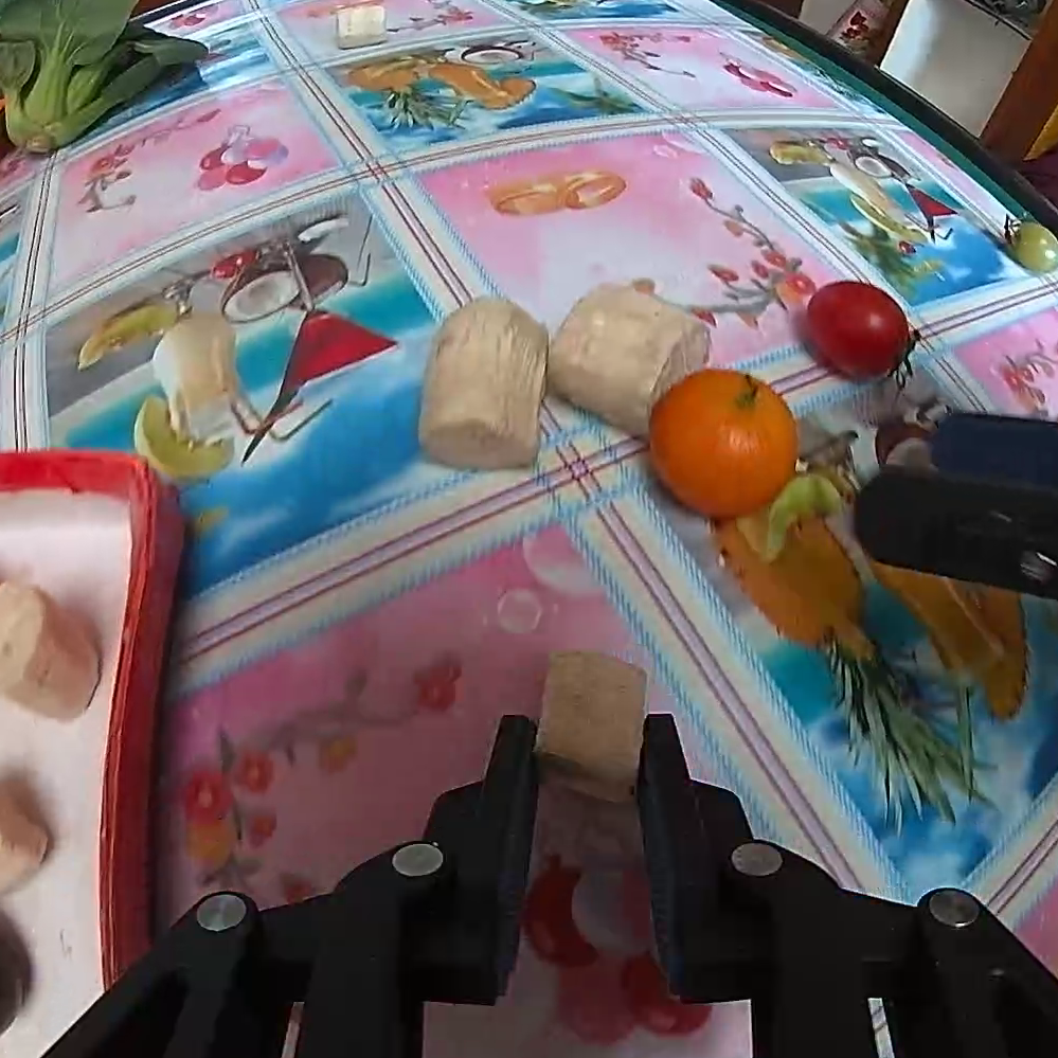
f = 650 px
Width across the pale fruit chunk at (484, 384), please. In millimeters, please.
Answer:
27
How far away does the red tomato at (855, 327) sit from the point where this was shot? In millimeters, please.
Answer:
171
